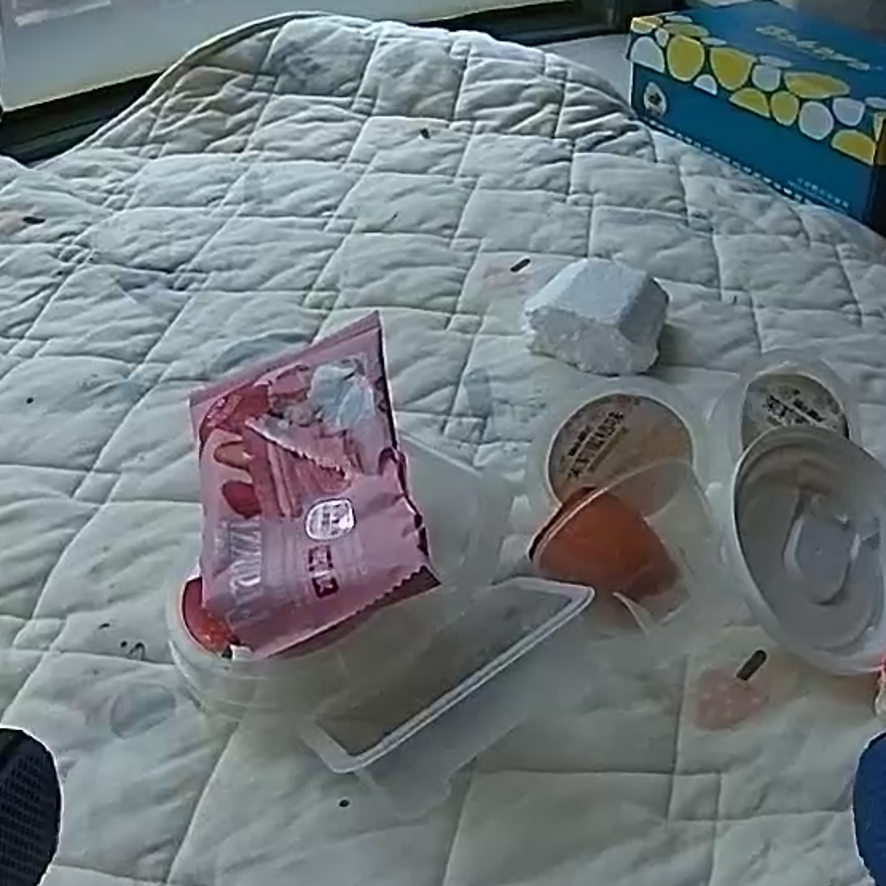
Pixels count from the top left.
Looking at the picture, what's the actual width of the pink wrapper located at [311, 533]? About 6.5 cm.
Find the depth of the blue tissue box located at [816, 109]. About 54.6 cm.
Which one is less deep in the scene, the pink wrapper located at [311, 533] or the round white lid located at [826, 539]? The pink wrapper.
